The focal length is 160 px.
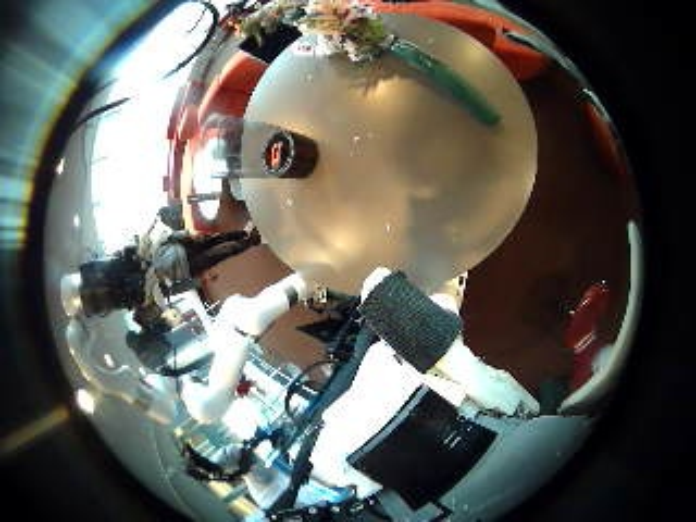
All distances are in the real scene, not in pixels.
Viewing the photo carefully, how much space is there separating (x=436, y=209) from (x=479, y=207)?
0.088 m

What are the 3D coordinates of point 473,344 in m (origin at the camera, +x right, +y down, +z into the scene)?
(1.082, 0.734, 1.030)

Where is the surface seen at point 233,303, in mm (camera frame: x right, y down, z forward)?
(-314, 134, 408)

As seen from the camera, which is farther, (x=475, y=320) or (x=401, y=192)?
(x=475, y=320)

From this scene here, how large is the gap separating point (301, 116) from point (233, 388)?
75.2 cm

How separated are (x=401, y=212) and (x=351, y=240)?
141mm

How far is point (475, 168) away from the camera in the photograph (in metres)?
0.229

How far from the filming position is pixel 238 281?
260.5 centimetres

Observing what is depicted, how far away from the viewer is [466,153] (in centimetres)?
22.7

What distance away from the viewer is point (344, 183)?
36.9 centimetres

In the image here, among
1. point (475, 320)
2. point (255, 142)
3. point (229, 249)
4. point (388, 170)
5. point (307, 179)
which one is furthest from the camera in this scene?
point (229, 249)

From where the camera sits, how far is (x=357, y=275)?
43.4cm

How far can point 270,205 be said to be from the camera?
51.3 centimetres

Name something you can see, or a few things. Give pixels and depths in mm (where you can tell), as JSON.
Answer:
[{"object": "bouquet", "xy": [359, 31]}, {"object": "short round vase", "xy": [288, 155]}, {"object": "round table", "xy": [403, 188], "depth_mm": 311}]

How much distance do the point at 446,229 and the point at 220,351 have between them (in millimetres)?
614

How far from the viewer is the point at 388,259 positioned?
0.379 m

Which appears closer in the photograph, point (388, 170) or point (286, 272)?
point (388, 170)

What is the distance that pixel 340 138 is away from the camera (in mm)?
334
